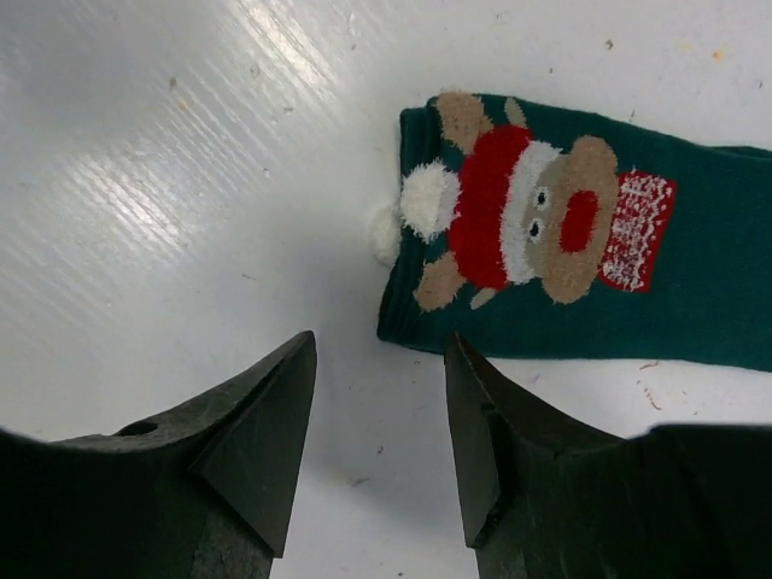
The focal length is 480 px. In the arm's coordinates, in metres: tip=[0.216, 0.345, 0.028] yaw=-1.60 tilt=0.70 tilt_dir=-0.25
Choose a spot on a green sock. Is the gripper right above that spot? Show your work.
Green sock: at (569, 234)
Where the gripper would land: (373, 332)
Gap right in the image ≈ 0.067 m
Gap up in the image ≈ 0.033 m
Image right, in the arm's axes = (cos(yaw), sin(yaw)) = (cos(-1.60), sin(-1.60)) = (-0.029, -1.000)
Image up, in the arm's axes = (-sin(yaw), cos(yaw)) = (1.000, -0.029)
Move = gap right · image right + gap up · image up = 0.067 · (-0.029, -1.000) + 0.033 · (1.000, -0.029) = (0.031, -0.068) m
Goal = tip + move = (0.216, 0.345) + (0.031, -0.068) = (0.247, 0.277) m
Distance to move = √(0.031² + (-0.068)²) = 0.075 m
Lined up (within 0.02 m)? 0.075 ≥ 0.02, so no
